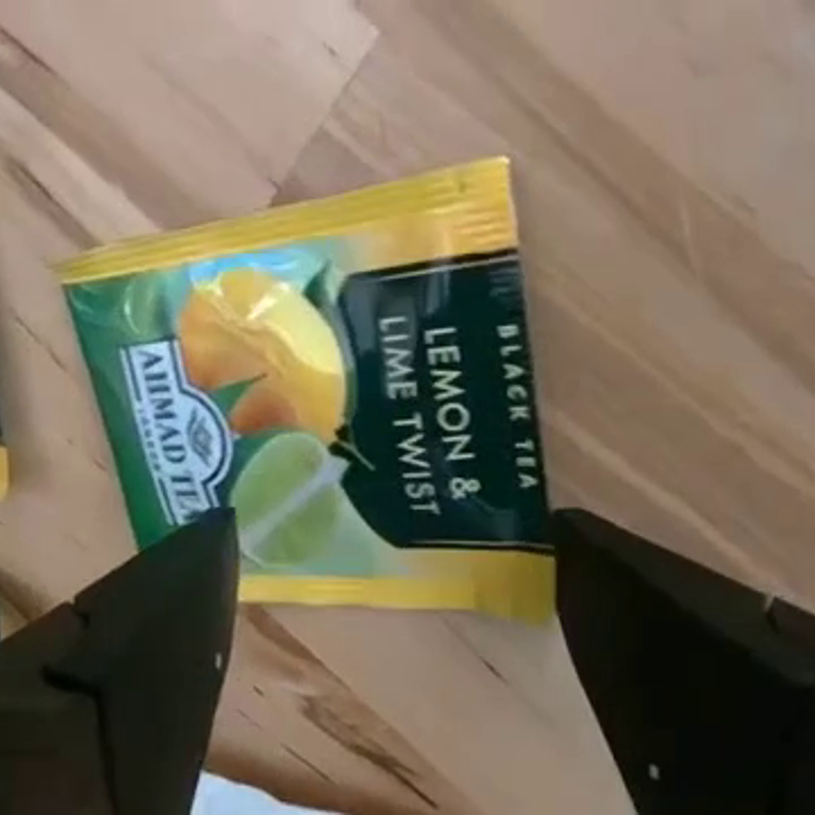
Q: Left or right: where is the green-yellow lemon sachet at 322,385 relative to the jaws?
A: Relative to my fingers, the green-yellow lemon sachet at 322,385 is on my left.
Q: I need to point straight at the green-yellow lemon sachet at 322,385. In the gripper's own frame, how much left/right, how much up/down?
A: Aligning the claw with the green-yellow lemon sachet at 322,385 in the end effector's frame takes 0.013 m left and 0.021 m up.
